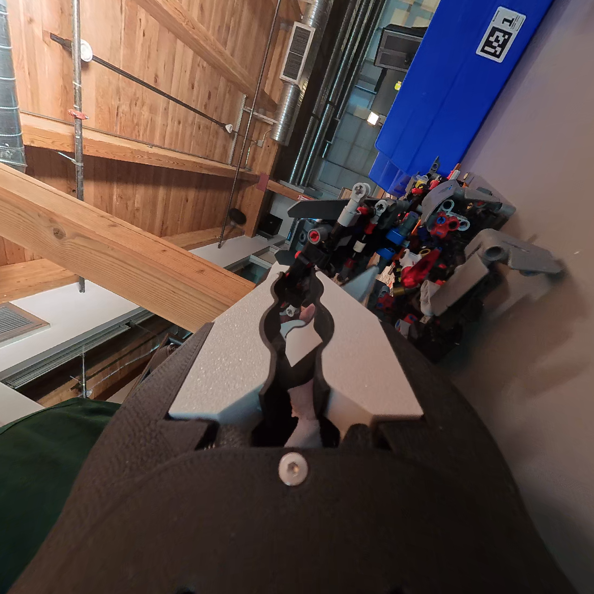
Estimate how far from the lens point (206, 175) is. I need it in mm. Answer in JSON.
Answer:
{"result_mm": 4160}
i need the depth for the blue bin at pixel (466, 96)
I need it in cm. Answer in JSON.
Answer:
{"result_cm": 28.5}
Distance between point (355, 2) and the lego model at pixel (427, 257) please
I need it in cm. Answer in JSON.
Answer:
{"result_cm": 713.8}
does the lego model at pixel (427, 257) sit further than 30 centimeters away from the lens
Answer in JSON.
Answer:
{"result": false}
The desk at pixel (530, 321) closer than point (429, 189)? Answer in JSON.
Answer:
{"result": true}
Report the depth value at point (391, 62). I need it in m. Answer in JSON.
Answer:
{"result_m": 1.332}
